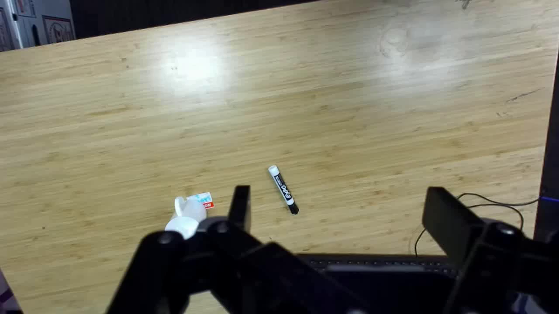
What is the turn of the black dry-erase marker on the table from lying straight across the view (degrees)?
63 deg
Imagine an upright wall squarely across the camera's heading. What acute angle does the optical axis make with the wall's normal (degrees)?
70 deg
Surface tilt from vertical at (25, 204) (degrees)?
90 deg
